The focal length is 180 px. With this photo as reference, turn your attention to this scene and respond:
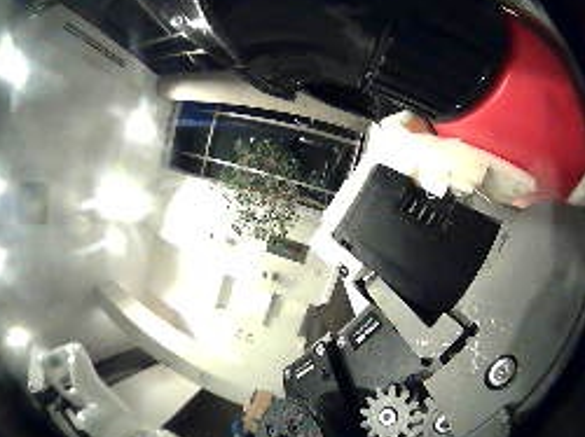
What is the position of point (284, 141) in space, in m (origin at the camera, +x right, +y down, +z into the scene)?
(-0.155, -1.524, 3.305)

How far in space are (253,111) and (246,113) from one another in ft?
0.52

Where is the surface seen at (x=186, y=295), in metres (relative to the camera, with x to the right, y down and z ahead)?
(-2.320, 1.760, 3.397)

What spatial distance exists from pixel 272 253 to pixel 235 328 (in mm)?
1916

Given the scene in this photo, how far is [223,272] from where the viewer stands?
3.33 metres

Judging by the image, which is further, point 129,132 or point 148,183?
point 148,183

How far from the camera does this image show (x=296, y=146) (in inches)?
131.02

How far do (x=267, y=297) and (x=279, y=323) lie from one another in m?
0.64

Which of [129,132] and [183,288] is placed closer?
[129,132]

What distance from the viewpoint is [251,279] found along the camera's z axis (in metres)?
3.31

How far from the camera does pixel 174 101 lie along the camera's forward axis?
9.767 ft

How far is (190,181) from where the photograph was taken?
3353 millimetres

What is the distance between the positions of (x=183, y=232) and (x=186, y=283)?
114.6 centimetres

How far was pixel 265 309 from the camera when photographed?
3.35 meters

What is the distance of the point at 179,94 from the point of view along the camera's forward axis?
239.5 cm

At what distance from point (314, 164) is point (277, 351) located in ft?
13.01

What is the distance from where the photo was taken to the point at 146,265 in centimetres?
337.3

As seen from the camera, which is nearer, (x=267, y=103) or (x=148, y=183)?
(x=267, y=103)

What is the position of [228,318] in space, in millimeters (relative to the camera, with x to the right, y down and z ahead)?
(-1329, 2157, 3367)

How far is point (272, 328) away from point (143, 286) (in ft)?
10.55

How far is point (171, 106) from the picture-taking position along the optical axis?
2976 millimetres
